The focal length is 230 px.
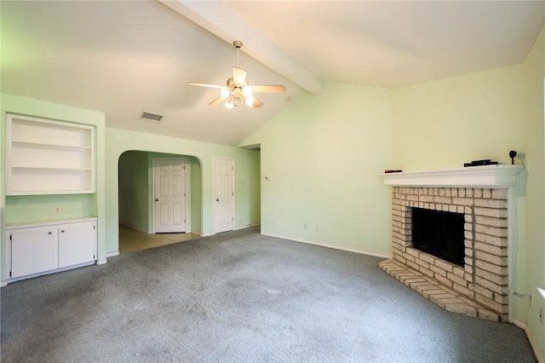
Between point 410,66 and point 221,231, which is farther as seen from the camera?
point 221,231

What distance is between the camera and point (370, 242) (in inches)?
166

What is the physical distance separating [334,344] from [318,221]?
3.09 m

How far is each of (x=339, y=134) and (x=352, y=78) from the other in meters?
1.04

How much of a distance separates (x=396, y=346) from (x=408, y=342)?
0.13 metres

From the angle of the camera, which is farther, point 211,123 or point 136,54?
point 211,123

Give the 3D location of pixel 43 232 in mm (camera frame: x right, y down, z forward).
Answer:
(-3279, 724, 3299)

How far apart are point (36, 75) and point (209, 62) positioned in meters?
2.09

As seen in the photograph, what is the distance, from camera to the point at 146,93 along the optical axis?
3602 mm

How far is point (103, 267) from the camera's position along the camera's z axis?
3.68 metres

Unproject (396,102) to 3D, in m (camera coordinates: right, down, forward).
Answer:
(2.05, -1.30, 3.81)

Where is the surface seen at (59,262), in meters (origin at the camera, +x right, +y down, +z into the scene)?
(-3.16, 1.21, 3.42)

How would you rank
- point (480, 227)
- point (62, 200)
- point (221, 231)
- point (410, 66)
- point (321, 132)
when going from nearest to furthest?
point (480, 227) < point (410, 66) < point (62, 200) < point (321, 132) < point (221, 231)

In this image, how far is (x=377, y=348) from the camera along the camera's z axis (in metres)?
1.85

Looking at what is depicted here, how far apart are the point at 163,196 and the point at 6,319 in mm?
4151

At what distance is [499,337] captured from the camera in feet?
6.49

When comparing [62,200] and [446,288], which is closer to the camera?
[446,288]

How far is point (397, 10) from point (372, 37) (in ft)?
1.75

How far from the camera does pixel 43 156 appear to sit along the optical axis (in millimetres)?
3531

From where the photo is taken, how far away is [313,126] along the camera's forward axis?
497cm

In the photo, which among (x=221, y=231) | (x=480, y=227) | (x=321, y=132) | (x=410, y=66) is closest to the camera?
(x=480, y=227)

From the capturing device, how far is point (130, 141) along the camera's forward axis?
178 inches

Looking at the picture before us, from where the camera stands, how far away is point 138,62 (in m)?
3.00
